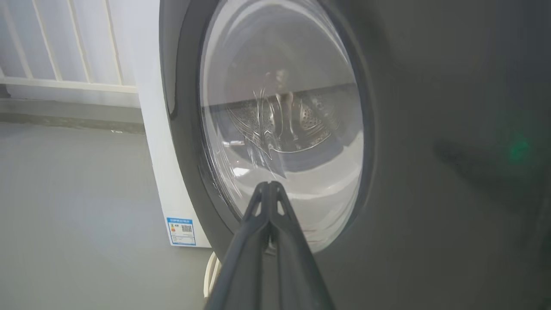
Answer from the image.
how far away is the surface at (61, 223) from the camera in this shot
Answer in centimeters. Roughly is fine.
Approximately 64 centimeters
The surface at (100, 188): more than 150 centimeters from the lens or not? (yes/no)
No
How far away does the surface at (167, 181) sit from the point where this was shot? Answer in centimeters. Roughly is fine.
Approximately 49 centimeters
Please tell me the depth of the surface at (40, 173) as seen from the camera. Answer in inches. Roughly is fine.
Approximately 33 inches
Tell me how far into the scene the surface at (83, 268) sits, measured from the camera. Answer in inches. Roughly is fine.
Approximately 21 inches
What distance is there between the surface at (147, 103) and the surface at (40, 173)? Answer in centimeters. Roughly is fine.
Approximately 86 centimeters
